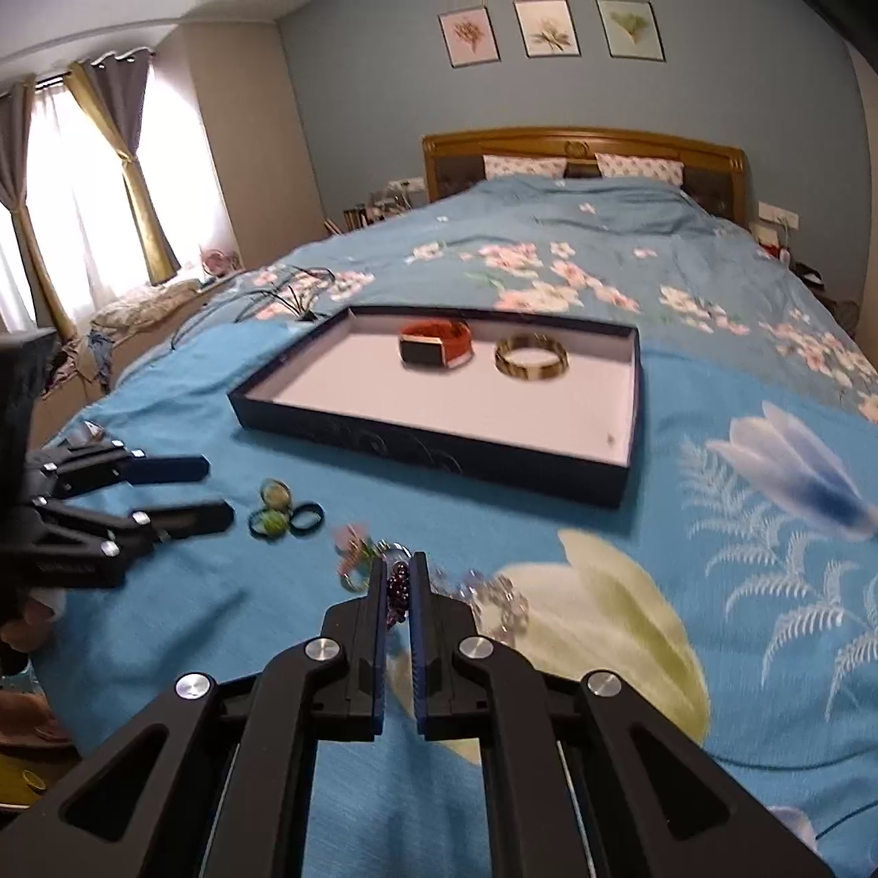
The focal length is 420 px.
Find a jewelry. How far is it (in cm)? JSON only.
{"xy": [427, 342], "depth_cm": 33.6}
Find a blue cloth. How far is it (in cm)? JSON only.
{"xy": [704, 504], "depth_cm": 18.9}
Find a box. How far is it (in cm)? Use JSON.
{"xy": [562, 437], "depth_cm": 25.5}
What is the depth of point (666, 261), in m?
0.797
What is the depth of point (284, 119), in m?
2.033
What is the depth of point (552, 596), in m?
0.175
